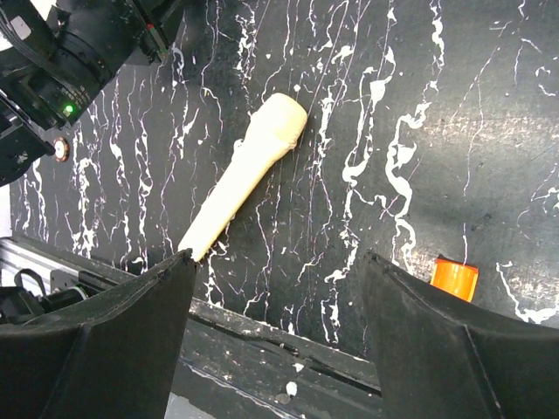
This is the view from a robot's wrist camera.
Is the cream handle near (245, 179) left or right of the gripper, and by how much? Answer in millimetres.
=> left: 33 mm
